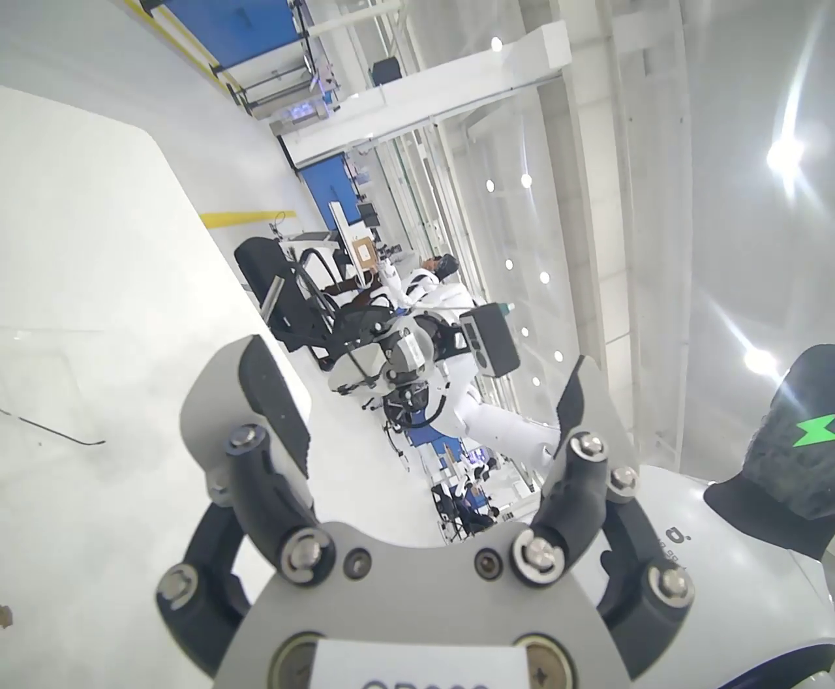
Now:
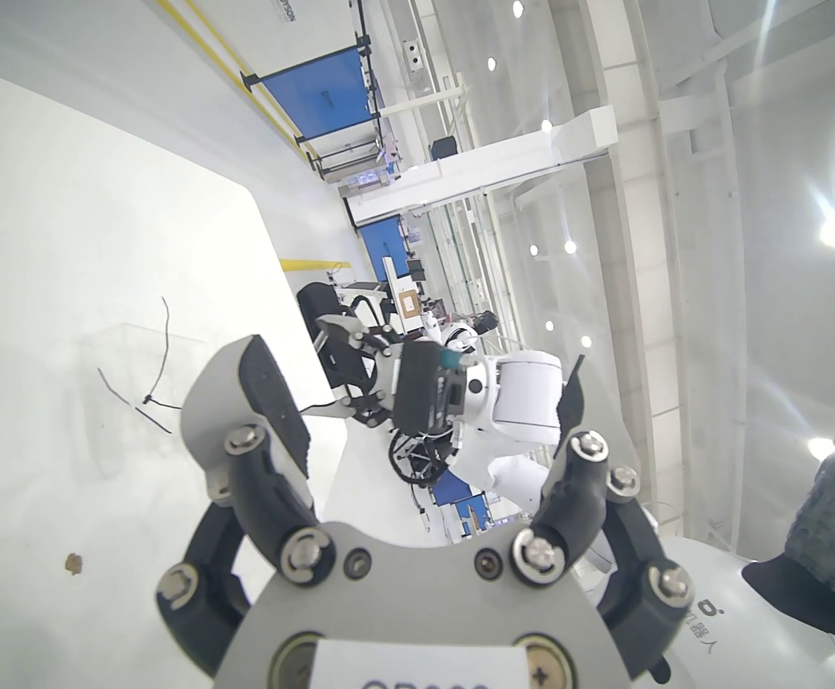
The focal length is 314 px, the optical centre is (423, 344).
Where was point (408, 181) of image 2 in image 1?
[349, 112]
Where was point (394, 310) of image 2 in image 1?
[349, 261]
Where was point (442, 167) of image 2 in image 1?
[386, 94]
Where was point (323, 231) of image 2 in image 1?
[259, 176]
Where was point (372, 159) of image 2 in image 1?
[305, 87]
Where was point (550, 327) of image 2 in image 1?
[510, 265]
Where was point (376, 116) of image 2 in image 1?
[303, 36]
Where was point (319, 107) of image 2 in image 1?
[236, 29]
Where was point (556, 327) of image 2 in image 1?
[515, 265]
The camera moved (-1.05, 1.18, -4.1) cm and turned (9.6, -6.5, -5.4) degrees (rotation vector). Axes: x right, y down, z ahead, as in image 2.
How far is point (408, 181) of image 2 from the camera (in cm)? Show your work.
Match in image 1: (349, 112)
Lens distortion: too large to triangulate
Depth ≈ 445.2 cm
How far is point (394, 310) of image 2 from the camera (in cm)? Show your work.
Match in image 1: (349, 261)
Lens distortion: small
Corrected for the turn = (349, 261) rotated by (-9.6, 6.5, 5.4) degrees = (393, 312)
Disparity in y = 312 − 310 = 2 px, too small to triangulate
Depth ≈ 262.6 cm
